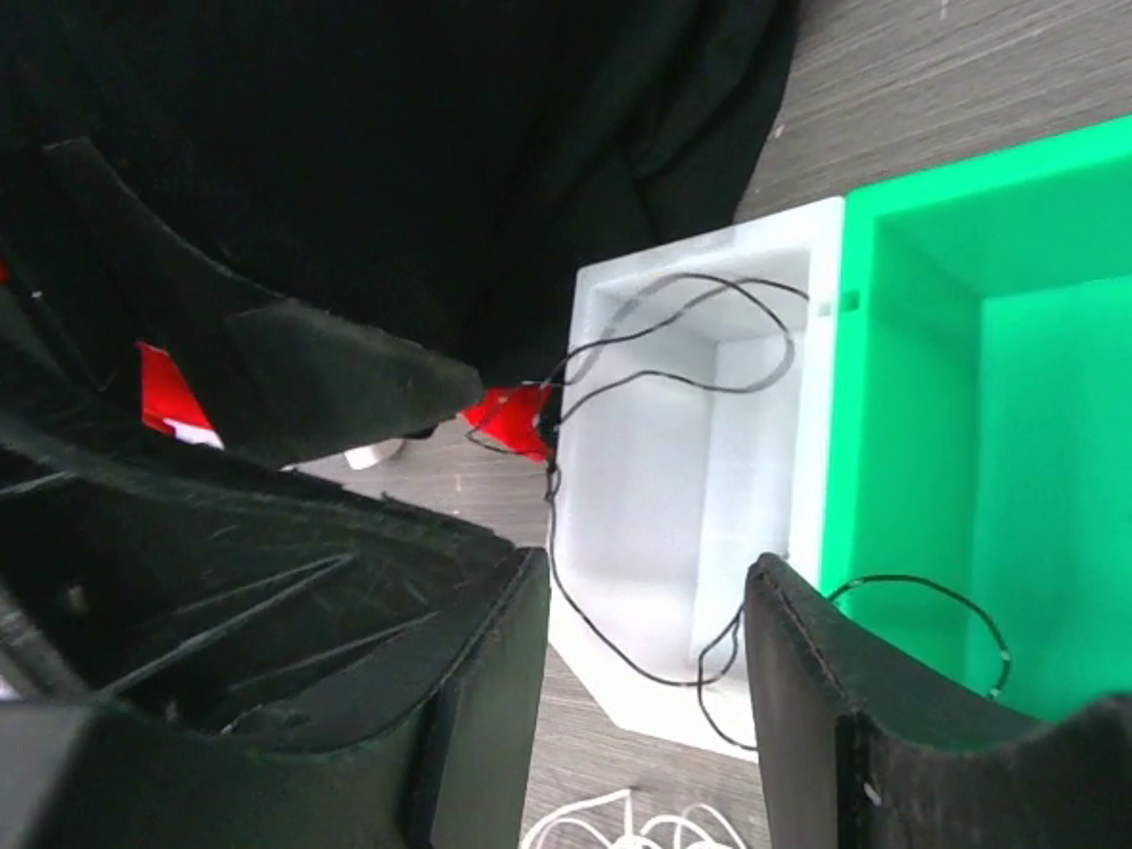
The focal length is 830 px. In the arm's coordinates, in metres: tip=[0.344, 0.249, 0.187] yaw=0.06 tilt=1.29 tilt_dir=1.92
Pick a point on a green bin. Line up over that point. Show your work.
Green bin: pixel (1111, 407)
Going straight down, the gripper lands at: (1010, 636)
Offset right in the picture ≈ 0.041 m
Offset up in the picture ≈ 0.067 m
Picture right, in the arm's axes = (cos(yaw), sin(yaw)) = (cos(0.06), sin(0.06)) = (0.998, 0.060)
Picture up, in the arm's axes = (-sin(yaw), cos(yaw)) = (-0.060, 0.998)
Move = offset right × picture right + offset up × picture up = 0.041 × (0.998, 0.060) + 0.067 × (-0.060, 0.998) = (0.037, 0.069) m
Goal = tip + move = (0.344, 0.249) + (0.037, 0.069) = (0.381, 0.318) m
Distance to move = √(0.037² + 0.069²) = 0.078 m
Lined up already (within 0.02 m)? 0.078 ≥ 0.02, so no
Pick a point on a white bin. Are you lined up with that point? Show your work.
White bin: pixel (694, 468)
Going straight down, the gripper lands at: (1010, 636)
Offset right in the picture ≈ -0.123 m
Offset up in the picture ≈ 0.080 m
Picture right, in the arm's axes = (cos(yaw), sin(yaw)) = (cos(0.06), sin(0.06)) = (0.998, 0.060)
Picture up, in the arm's axes = (-sin(yaw), cos(yaw)) = (-0.060, 0.998)
Move = offset right × picture right + offset up × picture up = -0.123 × (0.998, 0.060) + 0.080 × (-0.060, 0.998) = (-0.128, 0.072) m
Goal = tip + move = (0.344, 0.249) + (-0.128, 0.072) = (0.216, 0.321) m
Distance to move = √((-0.128)² + 0.072²) = 0.147 m
Lined up (within 0.02 m)? 0.147 ≥ 0.02, so no
